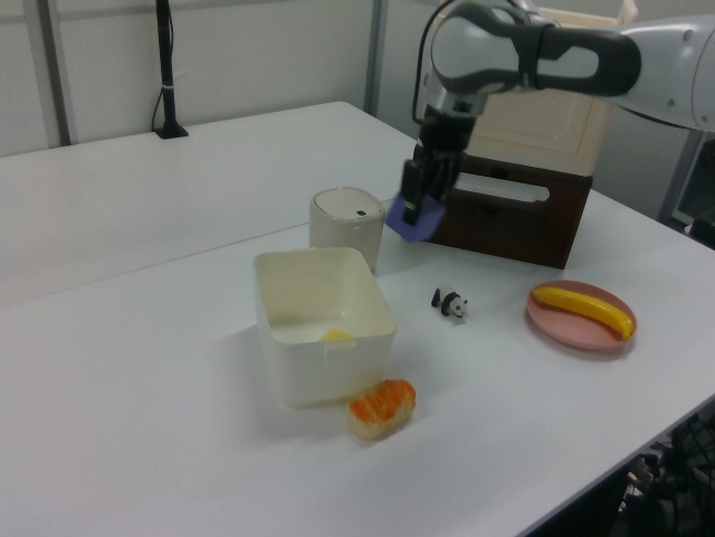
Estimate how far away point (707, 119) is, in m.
0.64
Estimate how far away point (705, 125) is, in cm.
65.3
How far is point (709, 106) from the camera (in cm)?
63.0
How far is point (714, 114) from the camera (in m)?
0.63
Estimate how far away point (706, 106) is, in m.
0.63
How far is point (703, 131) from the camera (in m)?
0.67
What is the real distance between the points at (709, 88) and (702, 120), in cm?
3.5
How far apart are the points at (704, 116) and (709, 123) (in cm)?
0.9
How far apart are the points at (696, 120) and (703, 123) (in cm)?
0.7
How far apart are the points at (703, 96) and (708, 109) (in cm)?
1.3
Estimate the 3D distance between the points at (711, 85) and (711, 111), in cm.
2.5
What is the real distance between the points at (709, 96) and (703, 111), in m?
0.02
